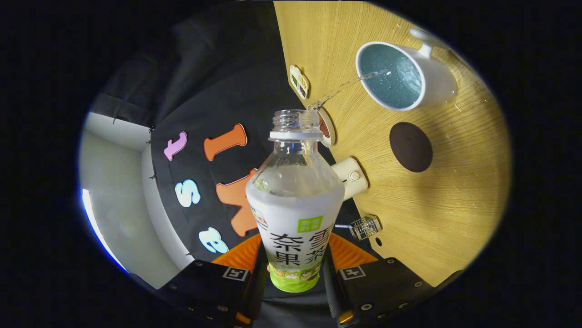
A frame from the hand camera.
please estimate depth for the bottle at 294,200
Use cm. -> roughly 7.0 centimeters
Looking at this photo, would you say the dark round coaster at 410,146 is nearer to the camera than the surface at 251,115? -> yes
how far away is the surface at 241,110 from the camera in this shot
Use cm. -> roughly 80.4 centimeters
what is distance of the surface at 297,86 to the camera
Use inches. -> roughly 23.7 inches
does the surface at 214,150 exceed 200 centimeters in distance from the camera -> no
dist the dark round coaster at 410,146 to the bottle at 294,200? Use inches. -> roughly 9.0 inches
